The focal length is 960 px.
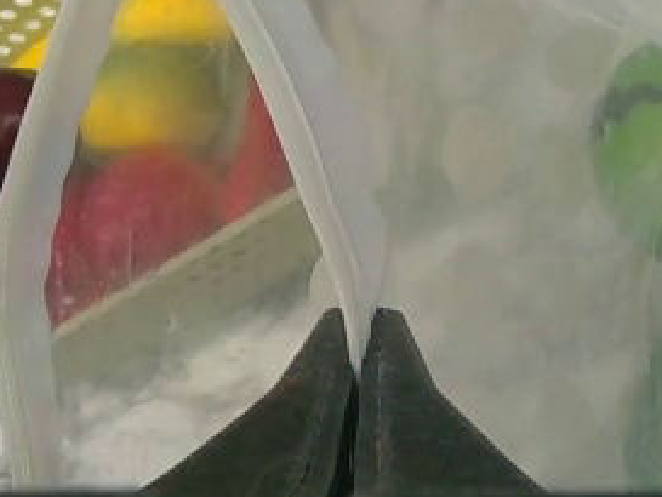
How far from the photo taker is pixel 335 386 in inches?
4.33

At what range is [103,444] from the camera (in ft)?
1.70

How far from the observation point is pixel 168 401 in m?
0.50

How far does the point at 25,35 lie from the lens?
1.860 ft

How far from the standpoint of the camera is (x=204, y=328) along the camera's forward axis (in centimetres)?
48.4

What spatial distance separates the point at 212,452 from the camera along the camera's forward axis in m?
0.09
